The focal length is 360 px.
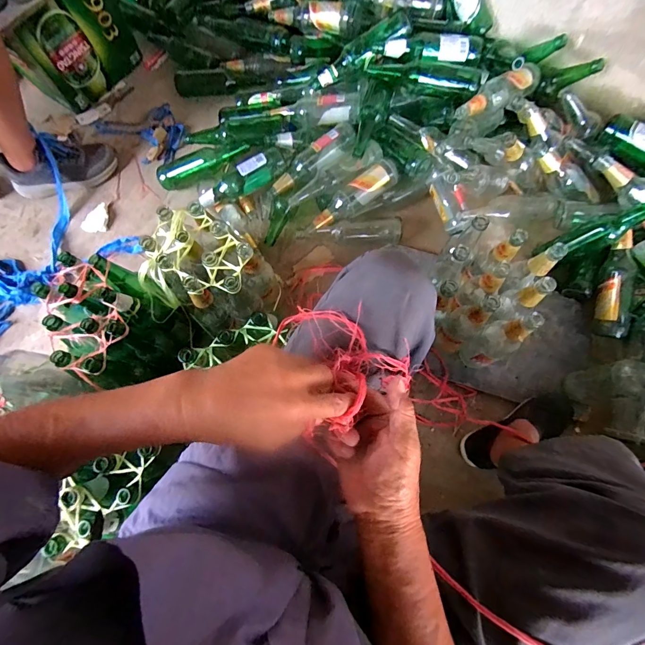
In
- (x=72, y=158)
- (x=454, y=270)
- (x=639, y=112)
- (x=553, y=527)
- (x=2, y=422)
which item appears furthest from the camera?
(x=72, y=158)

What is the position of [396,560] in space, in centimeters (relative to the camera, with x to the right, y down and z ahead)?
(6.2, 20.1, 30.3)

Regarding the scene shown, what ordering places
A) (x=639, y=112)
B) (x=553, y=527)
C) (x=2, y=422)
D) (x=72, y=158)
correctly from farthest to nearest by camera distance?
(x=72, y=158)
(x=639, y=112)
(x=553, y=527)
(x=2, y=422)

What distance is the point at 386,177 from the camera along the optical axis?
0.846 m

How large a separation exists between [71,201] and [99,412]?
923 millimetres

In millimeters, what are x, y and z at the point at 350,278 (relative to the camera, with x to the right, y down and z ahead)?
(32, -51, 414)

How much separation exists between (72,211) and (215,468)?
2.996 ft

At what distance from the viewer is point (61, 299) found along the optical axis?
63.8cm

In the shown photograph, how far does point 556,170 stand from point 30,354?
119.5 cm

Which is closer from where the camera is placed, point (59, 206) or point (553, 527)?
point (553, 527)

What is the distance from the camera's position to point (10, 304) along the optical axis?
34.91 inches

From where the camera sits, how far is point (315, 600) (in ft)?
0.897

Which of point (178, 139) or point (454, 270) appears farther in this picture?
point (178, 139)

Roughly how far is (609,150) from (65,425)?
3.642 ft

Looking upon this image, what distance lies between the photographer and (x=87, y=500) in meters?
0.560

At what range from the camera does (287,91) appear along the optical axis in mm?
960

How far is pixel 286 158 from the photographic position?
3.132 ft

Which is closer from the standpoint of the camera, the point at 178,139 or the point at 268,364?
the point at 268,364

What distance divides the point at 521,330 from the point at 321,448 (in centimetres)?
42.2

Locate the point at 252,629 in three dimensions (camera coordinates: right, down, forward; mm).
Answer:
(-43, 189, 221)

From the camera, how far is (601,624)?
31.4 centimetres

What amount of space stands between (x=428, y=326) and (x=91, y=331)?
1.847 ft

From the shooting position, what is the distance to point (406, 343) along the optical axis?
409mm
